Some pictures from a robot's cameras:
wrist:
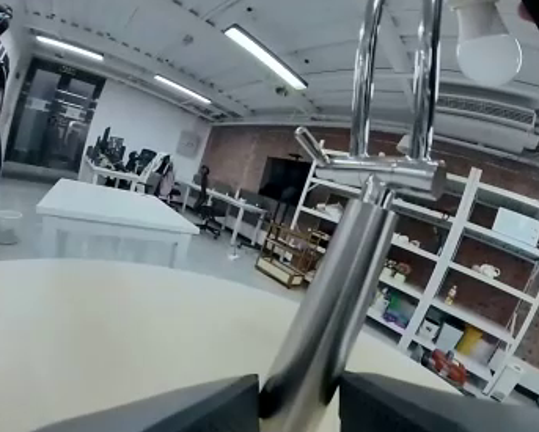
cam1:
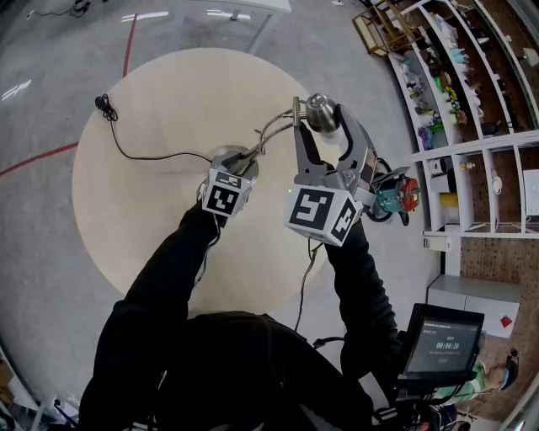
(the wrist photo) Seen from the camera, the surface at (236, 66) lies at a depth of 388 cm.
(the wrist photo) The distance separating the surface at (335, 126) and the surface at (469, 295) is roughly 336 cm.
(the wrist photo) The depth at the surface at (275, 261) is 340 cm.
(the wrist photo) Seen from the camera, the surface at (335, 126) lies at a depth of 403 cm.
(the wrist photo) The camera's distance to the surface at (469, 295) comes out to 208 cm.
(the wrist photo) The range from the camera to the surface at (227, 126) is 632 cm.
